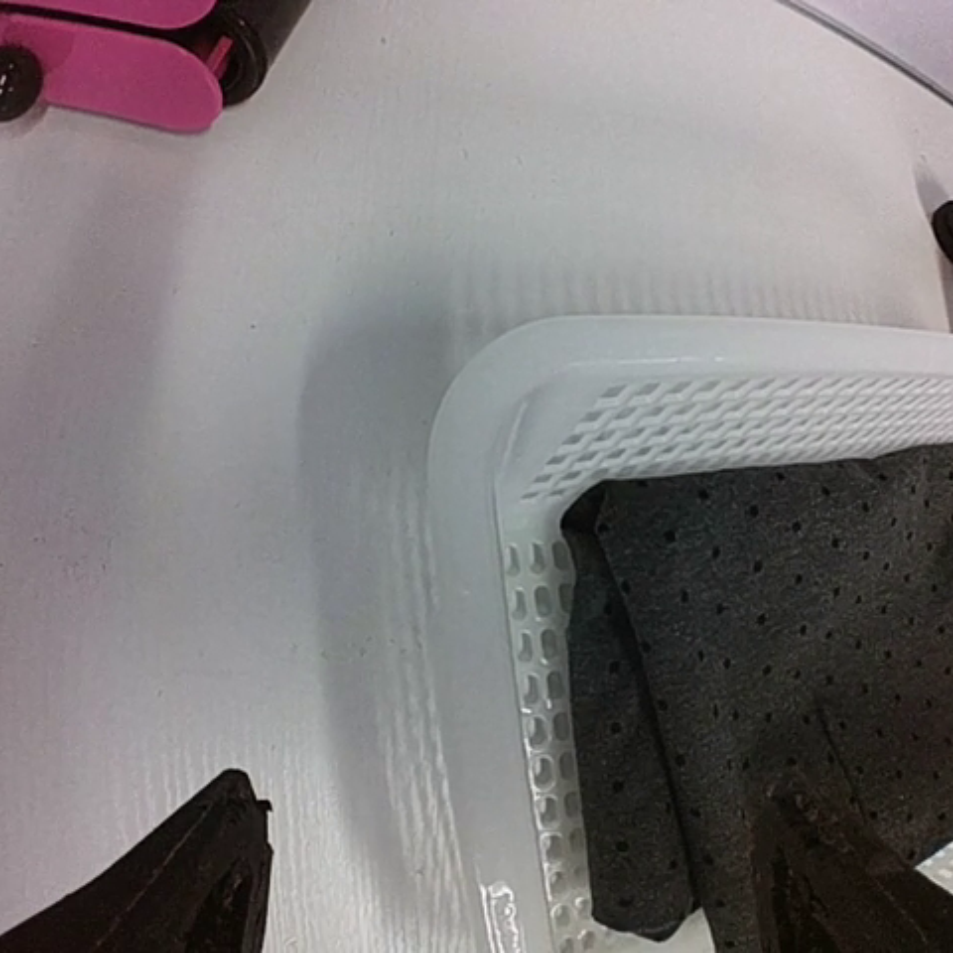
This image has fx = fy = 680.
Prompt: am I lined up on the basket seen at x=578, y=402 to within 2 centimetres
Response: no

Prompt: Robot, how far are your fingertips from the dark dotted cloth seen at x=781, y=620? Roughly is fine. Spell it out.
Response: eighteen centimetres

